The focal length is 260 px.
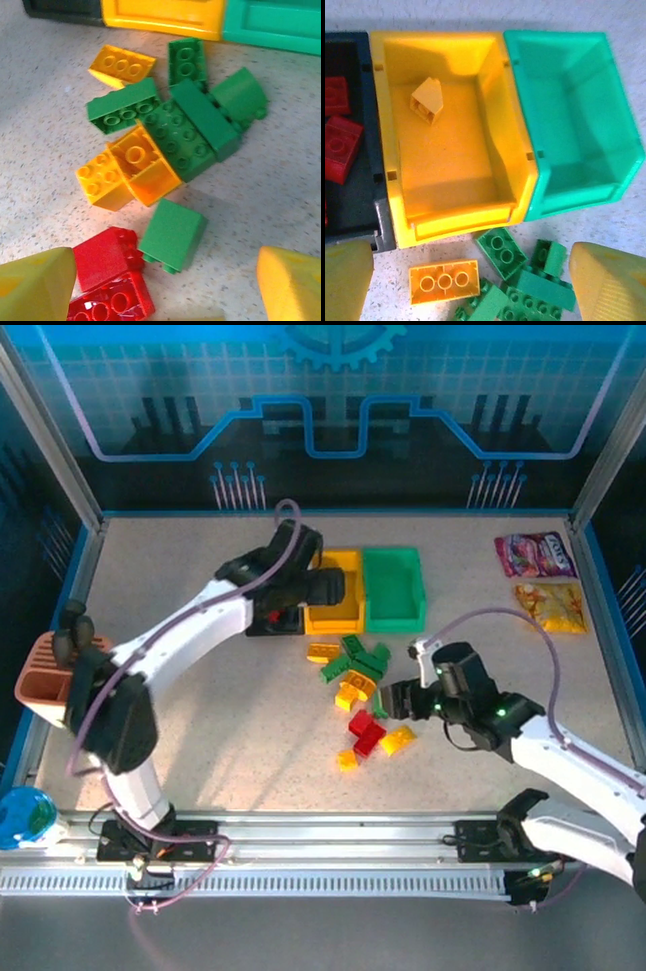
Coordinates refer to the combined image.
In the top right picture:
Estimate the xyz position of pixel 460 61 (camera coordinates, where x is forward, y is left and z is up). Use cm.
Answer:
(26.2, 2.6, 10.1)

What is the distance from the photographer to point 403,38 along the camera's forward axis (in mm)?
214

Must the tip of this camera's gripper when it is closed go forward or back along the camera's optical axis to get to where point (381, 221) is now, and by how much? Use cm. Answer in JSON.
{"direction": "forward", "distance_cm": 10.0}

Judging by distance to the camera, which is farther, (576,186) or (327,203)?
(576,186)

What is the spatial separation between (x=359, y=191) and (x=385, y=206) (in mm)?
78

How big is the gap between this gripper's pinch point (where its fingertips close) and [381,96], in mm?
154

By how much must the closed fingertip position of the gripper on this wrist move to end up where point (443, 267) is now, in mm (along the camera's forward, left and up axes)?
(147, 34, -66)

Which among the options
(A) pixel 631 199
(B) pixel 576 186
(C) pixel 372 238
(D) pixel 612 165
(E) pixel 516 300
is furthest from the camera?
(A) pixel 631 199

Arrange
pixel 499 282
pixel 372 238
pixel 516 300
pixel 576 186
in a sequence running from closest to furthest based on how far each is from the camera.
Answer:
pixel 372 238
pixel 516 300
pixel 499 282
pixel 576 186

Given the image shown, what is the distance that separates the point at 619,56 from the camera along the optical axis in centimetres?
39.7

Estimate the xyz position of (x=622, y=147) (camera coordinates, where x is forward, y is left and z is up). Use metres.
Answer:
(0.276, -0.141, 0.013)

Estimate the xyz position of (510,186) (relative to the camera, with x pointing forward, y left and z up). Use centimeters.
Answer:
(25.5, -2.3, -2.5)

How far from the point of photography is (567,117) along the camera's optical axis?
339 millimetres

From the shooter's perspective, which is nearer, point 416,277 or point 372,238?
point 372,238

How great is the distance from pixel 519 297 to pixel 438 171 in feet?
0.485

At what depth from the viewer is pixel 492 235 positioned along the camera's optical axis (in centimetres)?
26.2

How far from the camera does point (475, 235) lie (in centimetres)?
27.3

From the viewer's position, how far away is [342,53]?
212mm

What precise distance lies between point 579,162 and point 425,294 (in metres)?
0.229

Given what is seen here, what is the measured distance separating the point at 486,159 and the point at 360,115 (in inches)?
5.53

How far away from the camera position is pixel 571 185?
319mm

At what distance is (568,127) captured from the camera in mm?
336

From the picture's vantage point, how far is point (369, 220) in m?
0.242

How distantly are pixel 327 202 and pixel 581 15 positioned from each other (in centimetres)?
42.0

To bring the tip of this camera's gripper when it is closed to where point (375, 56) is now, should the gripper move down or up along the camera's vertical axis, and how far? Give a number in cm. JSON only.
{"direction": "up", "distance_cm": 11.8}

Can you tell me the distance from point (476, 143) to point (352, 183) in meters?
0.135
